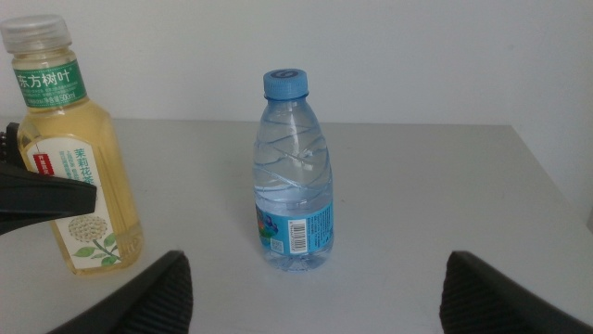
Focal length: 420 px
[request] Can you tell how far the bottle near [67, 139] is from the camera in millimeters? Leave out the unit.
[reply] 293
[request] teleop check: sideways distance from claw to the bottle near [67, 139] in millimeters? Leave out the unit. Count right as positive.
[reply] -166
